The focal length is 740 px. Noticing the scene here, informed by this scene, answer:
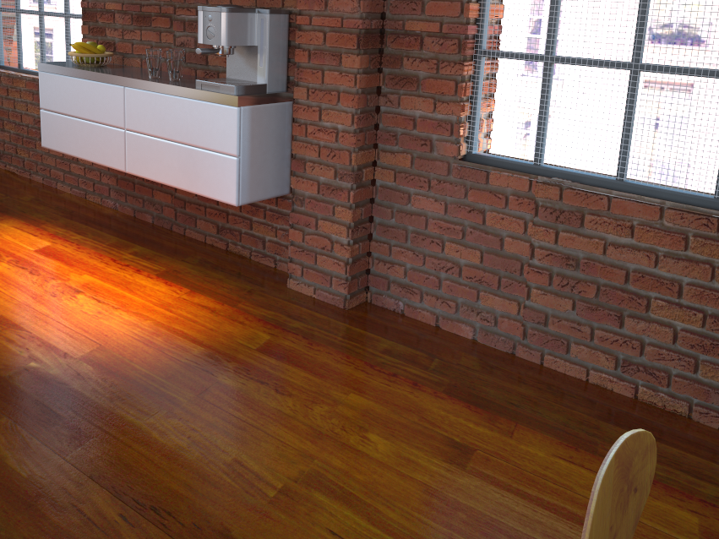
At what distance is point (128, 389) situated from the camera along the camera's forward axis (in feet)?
8.18

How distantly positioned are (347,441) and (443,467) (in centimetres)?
29

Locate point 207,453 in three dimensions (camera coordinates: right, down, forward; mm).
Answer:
(-435, 518, 2199)

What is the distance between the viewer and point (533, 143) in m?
6.82

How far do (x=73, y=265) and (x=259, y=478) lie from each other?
1.85m

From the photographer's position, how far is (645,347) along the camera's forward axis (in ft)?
8.40

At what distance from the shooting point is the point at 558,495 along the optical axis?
2.12m

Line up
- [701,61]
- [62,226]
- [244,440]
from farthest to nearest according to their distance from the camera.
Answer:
[701,61], [62,226], [244,440]

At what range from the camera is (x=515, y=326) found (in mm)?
2854

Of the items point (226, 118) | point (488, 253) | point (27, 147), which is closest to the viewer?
point (488, 253)

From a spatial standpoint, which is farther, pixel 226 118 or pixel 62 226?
pixel 62 226

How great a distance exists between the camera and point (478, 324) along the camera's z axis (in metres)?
2.97

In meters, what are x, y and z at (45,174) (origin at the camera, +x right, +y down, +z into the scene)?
(-2.07, -0.62, 4.81)

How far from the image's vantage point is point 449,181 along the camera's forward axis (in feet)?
9.46

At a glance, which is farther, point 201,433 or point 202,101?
point 202,101

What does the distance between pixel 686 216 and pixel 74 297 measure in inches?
93.8

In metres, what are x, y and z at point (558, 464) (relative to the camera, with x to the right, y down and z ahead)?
(0.57, 0.55, 2.26)

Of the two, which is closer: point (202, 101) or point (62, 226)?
point (202, 101)

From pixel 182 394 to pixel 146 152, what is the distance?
1.46 metres

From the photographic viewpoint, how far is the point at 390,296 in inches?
127

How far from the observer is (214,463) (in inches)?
85.0

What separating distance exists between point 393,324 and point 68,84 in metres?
2.17

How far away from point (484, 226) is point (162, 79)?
1.70 meters
